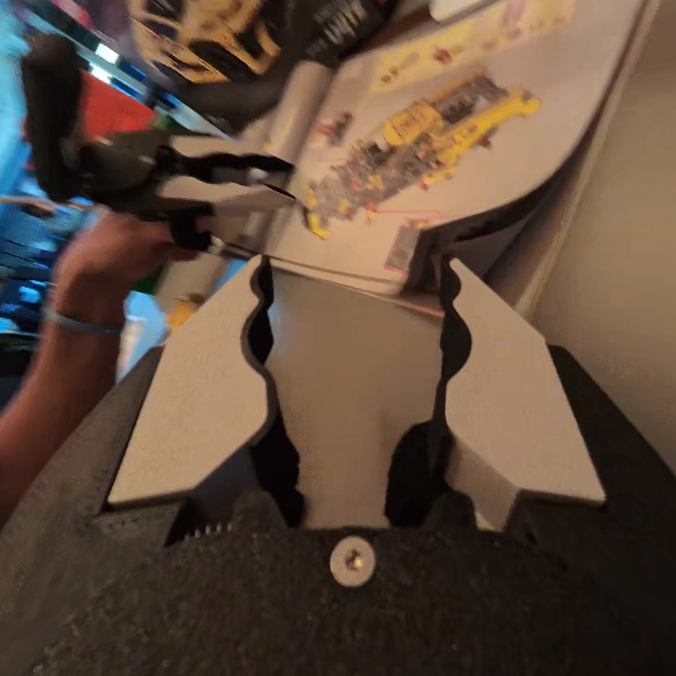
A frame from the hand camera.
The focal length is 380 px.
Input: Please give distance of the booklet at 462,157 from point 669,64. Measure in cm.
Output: 8.7 cm.
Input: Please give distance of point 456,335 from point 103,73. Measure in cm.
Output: 472.3 cm.
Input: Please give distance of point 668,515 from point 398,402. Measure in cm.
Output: 12.3 cm.
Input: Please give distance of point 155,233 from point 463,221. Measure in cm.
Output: 26.5 cm.
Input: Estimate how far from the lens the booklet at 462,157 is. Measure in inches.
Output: 7.5 in.
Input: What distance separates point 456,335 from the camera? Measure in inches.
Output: 3.8 in.
